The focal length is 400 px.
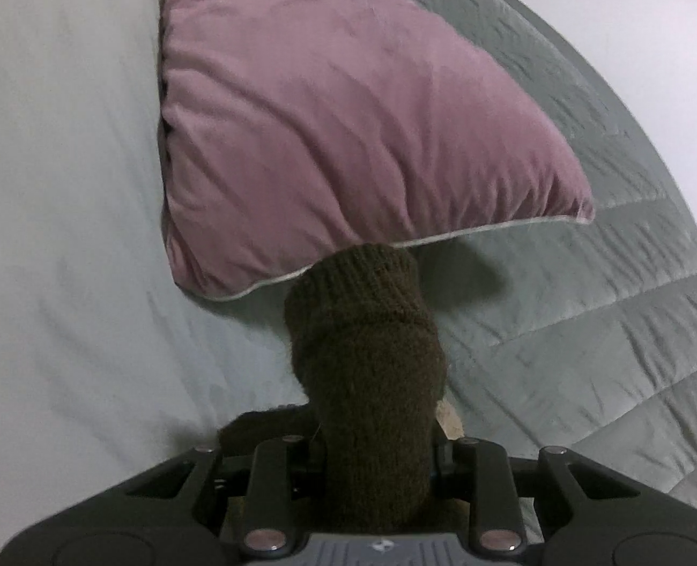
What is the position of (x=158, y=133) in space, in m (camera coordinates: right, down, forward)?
(-0.153, -0.123, 0.279)

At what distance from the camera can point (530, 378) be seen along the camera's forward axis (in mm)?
425

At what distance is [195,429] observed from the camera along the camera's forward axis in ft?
0.654

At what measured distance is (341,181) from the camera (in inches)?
10.97

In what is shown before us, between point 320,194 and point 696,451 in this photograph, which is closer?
point 320,194

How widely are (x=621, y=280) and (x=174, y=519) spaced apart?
0.600 meters

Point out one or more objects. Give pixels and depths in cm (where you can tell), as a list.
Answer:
- pale sheet [46,225]
- grey-green quilted blanket [620,289]: 47.4 cm
- brown knit [368,343]
- mauve pillow [335,118]: 27.8 cm

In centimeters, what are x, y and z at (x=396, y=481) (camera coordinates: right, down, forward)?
(1.2, 5.0, 9.1)

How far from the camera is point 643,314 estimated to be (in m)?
0.455

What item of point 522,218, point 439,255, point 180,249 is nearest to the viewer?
point 180,249

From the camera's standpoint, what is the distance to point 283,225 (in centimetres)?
27.0

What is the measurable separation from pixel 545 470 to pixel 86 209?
0.229m

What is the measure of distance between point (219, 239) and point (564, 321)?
0.418 m

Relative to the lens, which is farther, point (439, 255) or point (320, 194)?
point (439, 255)

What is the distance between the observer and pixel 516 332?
0.449 meters

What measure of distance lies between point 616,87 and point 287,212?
862mm

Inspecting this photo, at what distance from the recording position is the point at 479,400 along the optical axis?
0.419 m

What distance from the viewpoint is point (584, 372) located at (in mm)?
427
